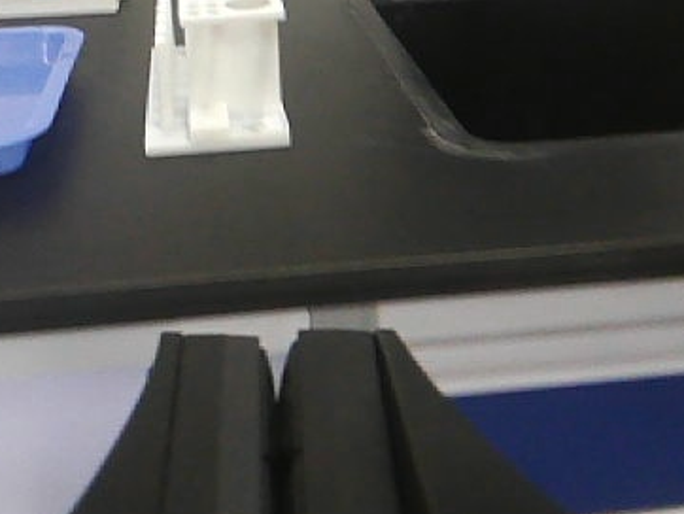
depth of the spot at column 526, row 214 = 560 mm
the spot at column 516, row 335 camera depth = 574 mm
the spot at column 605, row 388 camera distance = 605 mm
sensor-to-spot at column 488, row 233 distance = 541 mm
